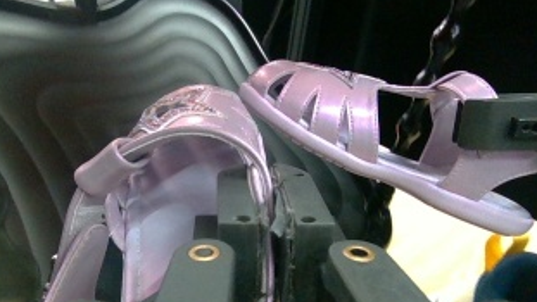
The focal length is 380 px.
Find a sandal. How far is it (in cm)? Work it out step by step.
Location: (316, 102)
Edges: (271, 62), (529, 174)
Span in the image = √((529 - 271)² + (174 - 62)²) = 281 px
Real span ≈ 14.1 cm
Distance from the camera = focal length × real span / span in the image = 380 × 14.1 / 281 = 19.1 cm
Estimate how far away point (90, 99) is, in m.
0.253
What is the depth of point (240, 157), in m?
0.130
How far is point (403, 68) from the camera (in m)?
1.268
